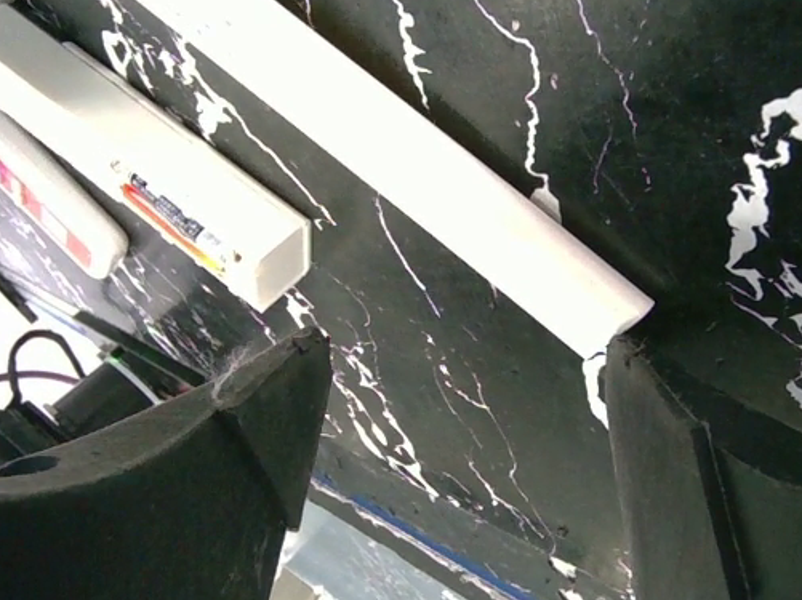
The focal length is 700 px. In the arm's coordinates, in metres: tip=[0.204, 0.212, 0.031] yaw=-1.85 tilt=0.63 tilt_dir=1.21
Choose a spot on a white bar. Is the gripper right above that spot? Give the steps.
White bar: at (255, 39)
Spot straight below the gripper: (517, 284)
Gap right in the picture ≈ -0.059 m
Gap up in the picture ≈ 0.047 m
Picture right, in the arm's axes = (cos(yaw), sin(yaw)) = (cos(-1.85), sin(-1.85)) = (-0.276, -0.961)
Picture up, in the arm's axes = (-sin(yaw), cos(yaw)) = (0.961, -0.276)
Move = gap right · picture right + gap up · picture up = -0.059 · (-0.276, -0.961) + 0.047 · (0.961, -0.276) = (0.061, 0.044) m
New position = tip + move = (0.204, 0.212) + (0.061, 0.044) = (0.265, 0.256) m
Distance to move = √(0.061² + 0.044²) = 0.075 m
Lined up (within 0.02 m)? 0.075 ≥ 0.02, so no
